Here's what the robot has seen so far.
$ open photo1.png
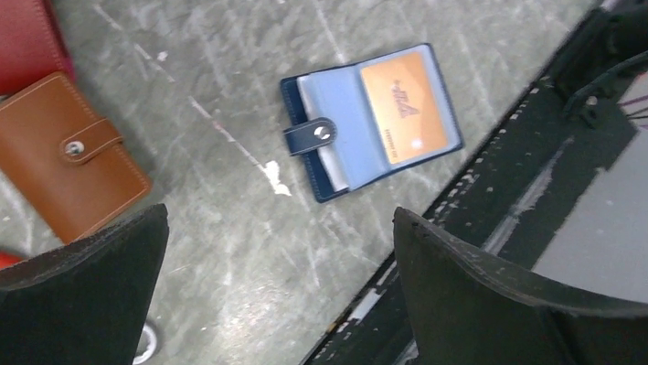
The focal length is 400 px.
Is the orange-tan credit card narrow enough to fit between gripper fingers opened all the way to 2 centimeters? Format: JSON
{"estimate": false}
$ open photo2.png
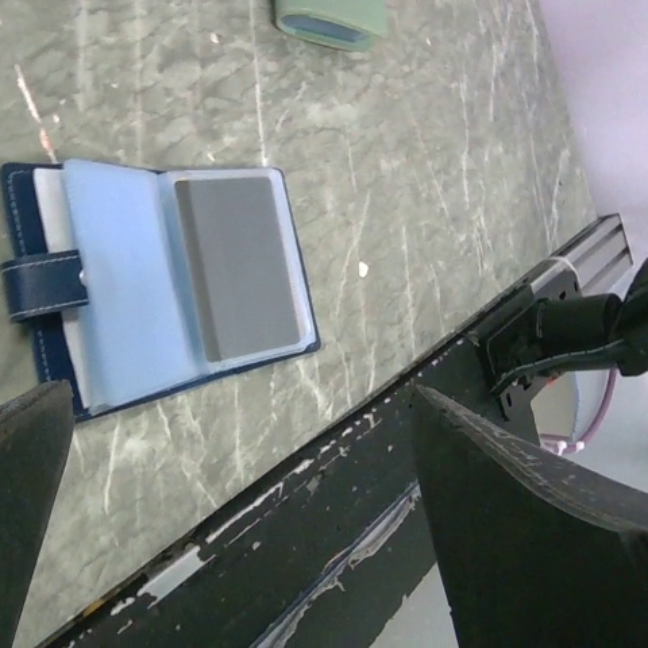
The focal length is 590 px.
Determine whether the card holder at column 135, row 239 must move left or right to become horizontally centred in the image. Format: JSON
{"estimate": "right"}
